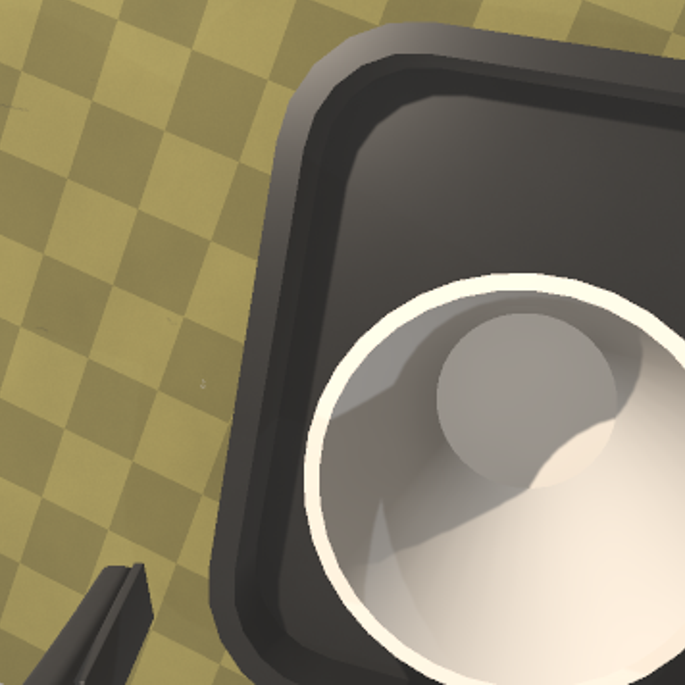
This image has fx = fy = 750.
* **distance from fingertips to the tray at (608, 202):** 0.113 m
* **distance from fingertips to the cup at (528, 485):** 0.072 m
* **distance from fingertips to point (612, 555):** 0.046 m
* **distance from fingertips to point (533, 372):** 0.078 m
